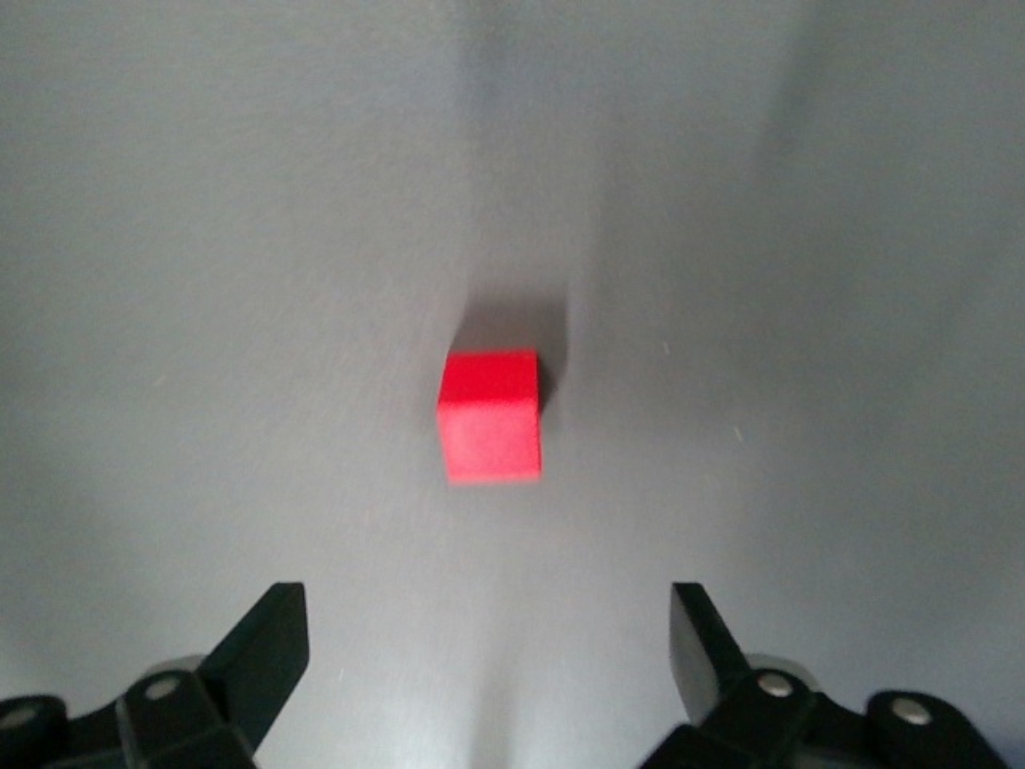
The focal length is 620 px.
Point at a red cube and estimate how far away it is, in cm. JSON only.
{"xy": [489, 399], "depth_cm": 21.1}
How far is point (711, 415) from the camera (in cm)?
25.4
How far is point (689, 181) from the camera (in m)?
0.199
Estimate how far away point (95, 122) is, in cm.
19.2
